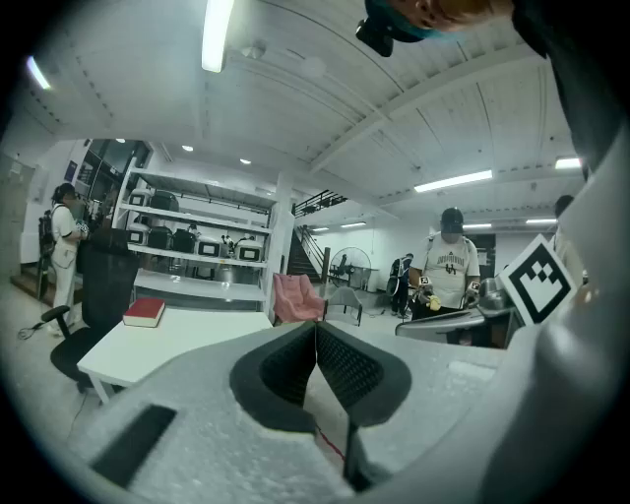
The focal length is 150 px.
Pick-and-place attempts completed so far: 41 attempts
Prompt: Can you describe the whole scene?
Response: This is a wide fisheye view of a large indoor room with a white beamed ceiling and long bright lights. A white table with a red book on it stands near an office chair and a shelving unit holding dark equipment. Several people are standing around the room, and there is a reddish armchair near a staircase in the background.

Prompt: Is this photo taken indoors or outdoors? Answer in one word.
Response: Indoors

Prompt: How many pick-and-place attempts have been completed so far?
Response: So far, 41 attempts have been completed.

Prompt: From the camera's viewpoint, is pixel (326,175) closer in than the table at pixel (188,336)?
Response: no

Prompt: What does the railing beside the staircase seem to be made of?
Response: Dark metal

